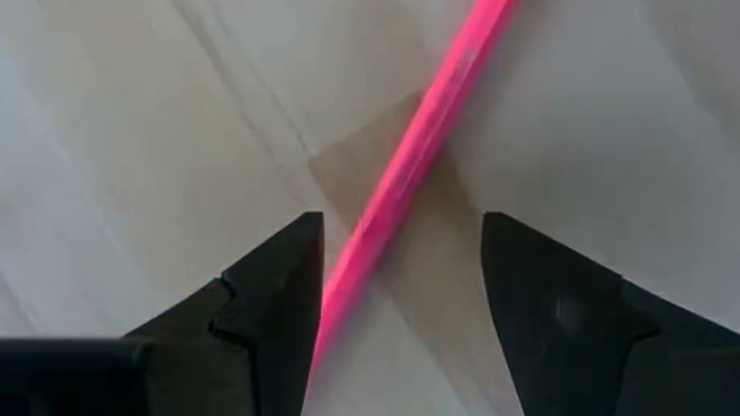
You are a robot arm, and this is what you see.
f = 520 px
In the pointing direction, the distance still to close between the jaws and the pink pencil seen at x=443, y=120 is 14mm.
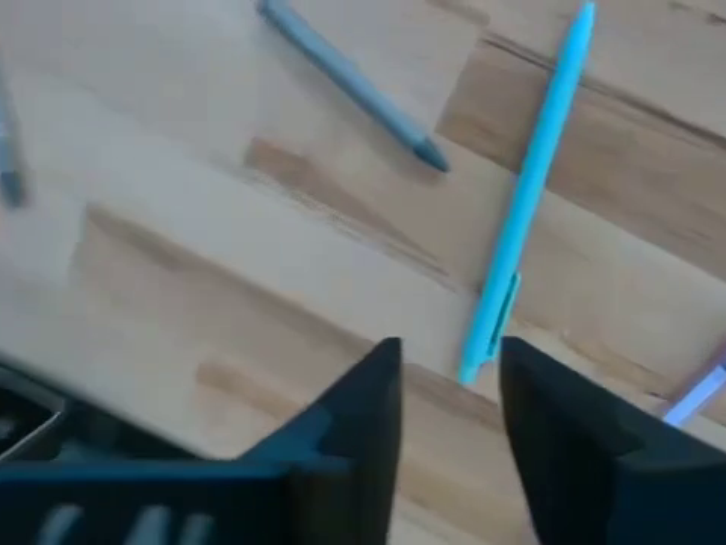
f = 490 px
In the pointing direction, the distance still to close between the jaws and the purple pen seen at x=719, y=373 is 73mm.
